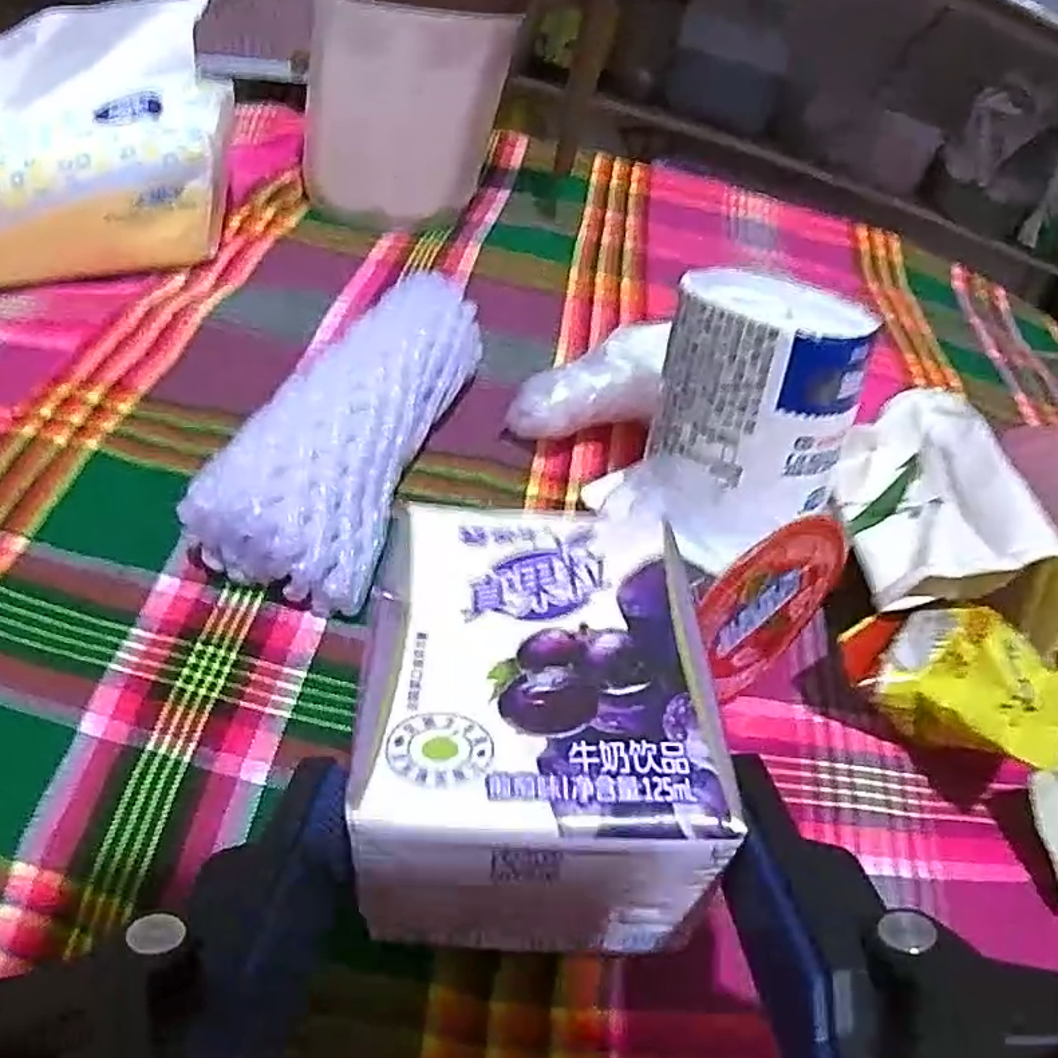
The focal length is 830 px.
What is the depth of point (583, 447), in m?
0.232
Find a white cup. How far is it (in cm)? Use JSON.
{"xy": [760, 413], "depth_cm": 17.4}
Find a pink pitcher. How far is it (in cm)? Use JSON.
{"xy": [411, 64], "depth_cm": 26.3}
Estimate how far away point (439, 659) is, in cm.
12.1
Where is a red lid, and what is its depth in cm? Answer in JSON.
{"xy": [766, 607], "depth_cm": 16.1}
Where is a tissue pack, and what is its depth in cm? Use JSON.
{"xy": [50, 172], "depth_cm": 21.5}
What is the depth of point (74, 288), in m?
0.245
